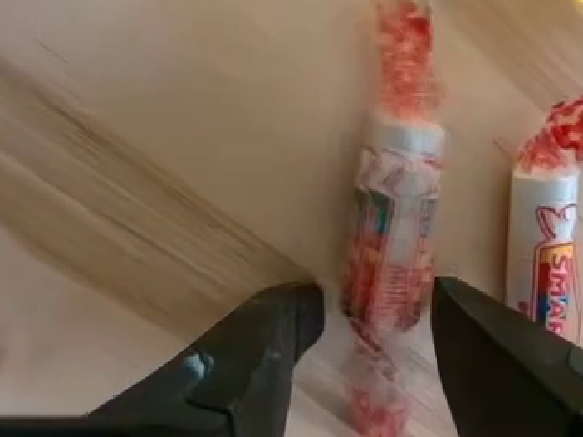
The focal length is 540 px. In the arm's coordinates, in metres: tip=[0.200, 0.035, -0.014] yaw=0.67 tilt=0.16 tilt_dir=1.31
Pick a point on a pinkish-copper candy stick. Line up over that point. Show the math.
Pinkish-copper candy stick: pixel (389, 235)
Where the gripper would land: (377, 307)
Gap right in the picture ≈ 0.001 m
Gap up in the picture ≈ 0.017 m
Picture right, in the arm's axes = (cos(yaw), sin(yaw)) = (cos(0.67), sin(0.67)) = (0.784, 0.621)
Picture up, in the arm's axes = (-sin(yaw), cos(yaw)) = (-0.621, 0.784)
Move = gap right * picture right + gap up * picture up = 0.001 * (0.784, 0.621) + 0.017 * (-0.621, 0.784) = (-0.010, 0.014) m
New position = tip + move = (0.200, 0.035) + (-0.010, 0.014) = (0.190, 0.049) m
Distance to move = sqrt((-0.010)^2 + 0.014^2) = 0.017 m
Lined up to begin with (within 0.02 m)? 0.017 < 0.02, so yes
